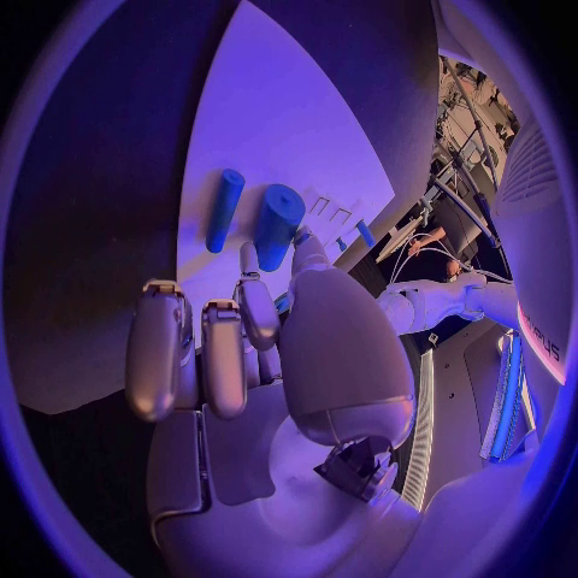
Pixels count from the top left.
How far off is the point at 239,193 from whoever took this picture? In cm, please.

8.6

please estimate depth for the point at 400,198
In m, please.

0.349

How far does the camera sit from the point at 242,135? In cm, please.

7.6

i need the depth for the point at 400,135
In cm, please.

14.6

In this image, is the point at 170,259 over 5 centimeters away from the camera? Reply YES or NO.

YES

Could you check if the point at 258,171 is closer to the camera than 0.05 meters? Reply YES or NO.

NO

